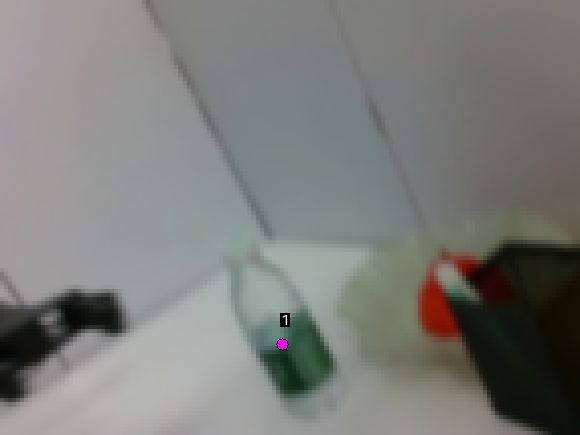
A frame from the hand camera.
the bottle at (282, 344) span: 173 mm
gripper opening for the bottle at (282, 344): 58 mm
